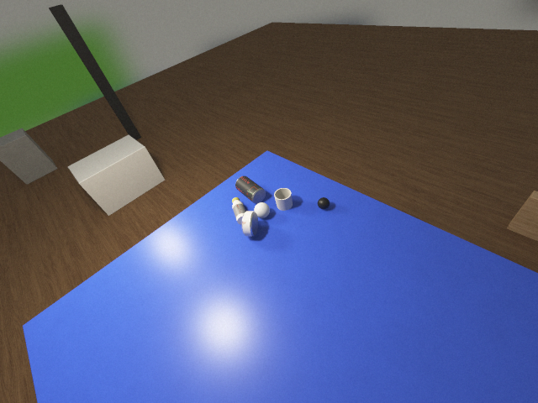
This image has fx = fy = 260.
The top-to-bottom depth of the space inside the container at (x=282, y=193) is 56 mm.
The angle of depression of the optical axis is 45°.
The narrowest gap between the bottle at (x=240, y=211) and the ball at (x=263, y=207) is 27 mm.
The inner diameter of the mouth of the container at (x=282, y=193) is 55 mm.
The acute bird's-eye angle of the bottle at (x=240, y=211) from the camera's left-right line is 71°.
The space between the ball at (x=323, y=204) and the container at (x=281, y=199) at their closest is 93 mm.
